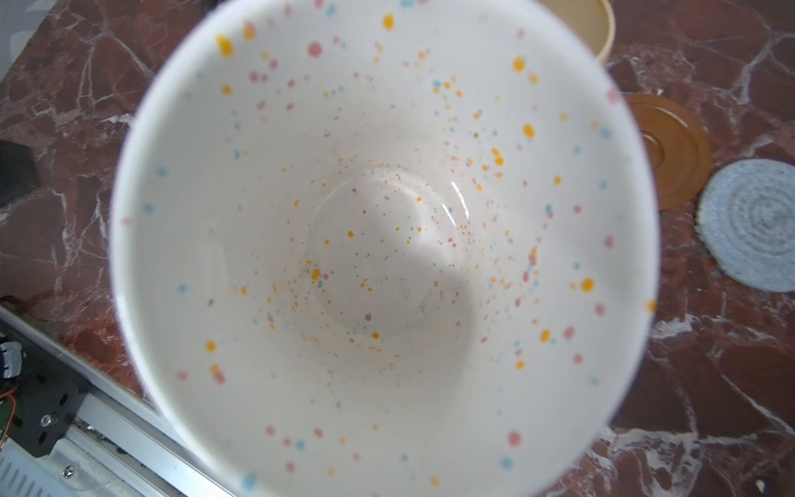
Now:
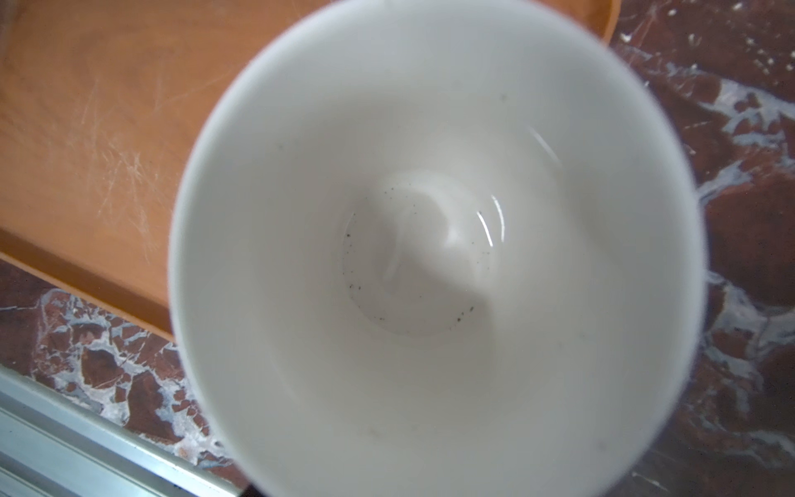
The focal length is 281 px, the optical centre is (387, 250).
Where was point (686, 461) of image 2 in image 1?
out of view
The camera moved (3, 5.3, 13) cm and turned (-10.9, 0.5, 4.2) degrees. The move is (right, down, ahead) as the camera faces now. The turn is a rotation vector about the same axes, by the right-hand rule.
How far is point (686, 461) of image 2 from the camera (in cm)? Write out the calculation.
Match in image 1: out of view, so can't triangulate
Estimated depth ~ 12.3 cm
